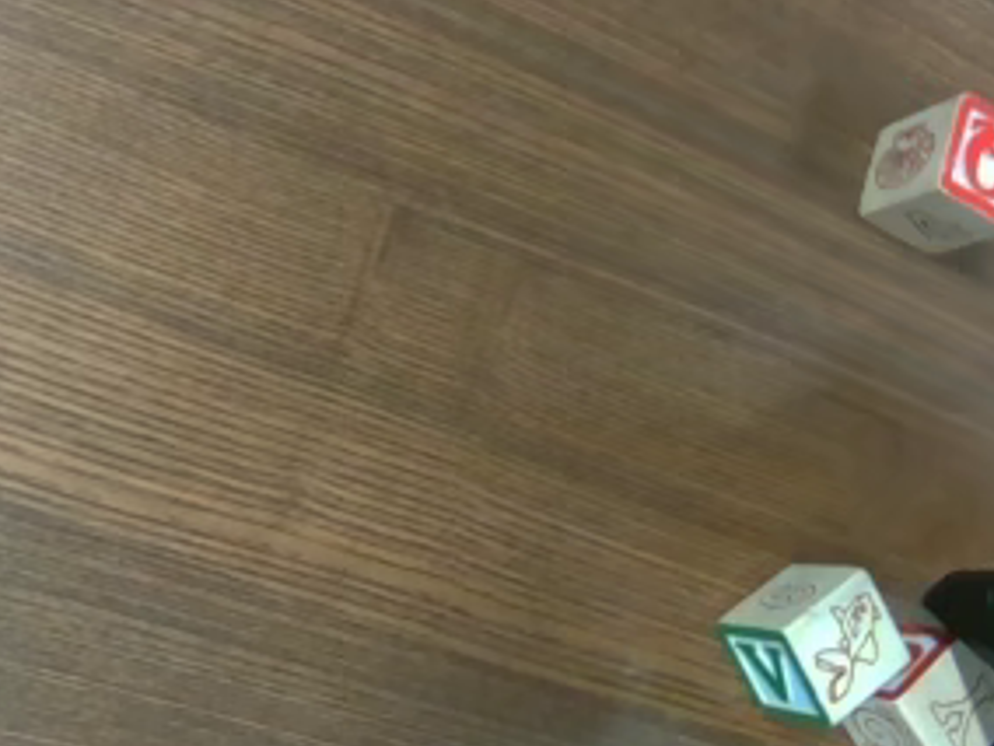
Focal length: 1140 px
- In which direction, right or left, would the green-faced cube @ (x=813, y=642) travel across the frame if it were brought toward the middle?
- Left
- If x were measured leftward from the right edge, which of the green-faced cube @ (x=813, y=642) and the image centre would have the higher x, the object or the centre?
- The centre
